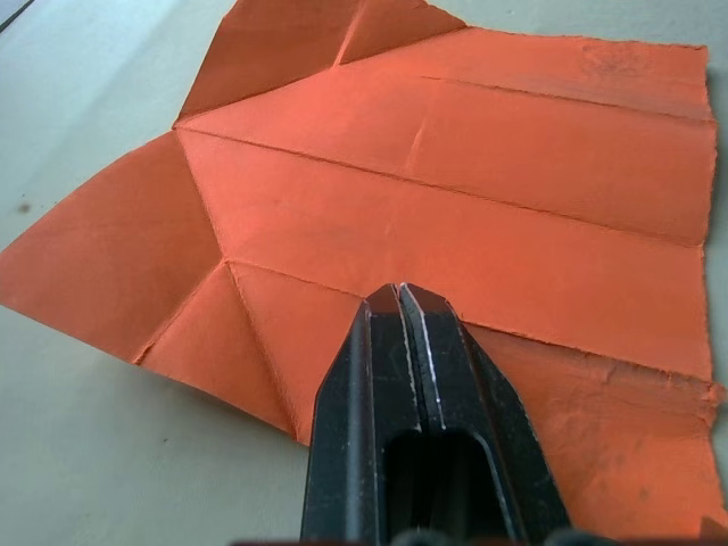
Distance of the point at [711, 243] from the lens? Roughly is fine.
Roughly 10cm from the viewpoint.

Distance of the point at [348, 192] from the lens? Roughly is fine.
Roughly 12cm from the viewpoint.

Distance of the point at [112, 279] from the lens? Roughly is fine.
Roughly 10cm from the viewpoint.

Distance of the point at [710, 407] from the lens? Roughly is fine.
Roughly 8cm from the viewpoint.

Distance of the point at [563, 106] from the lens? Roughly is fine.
Roughly 13cm from the viewpoint.

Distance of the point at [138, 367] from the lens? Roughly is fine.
Roughly 10cm from the viewpoint.

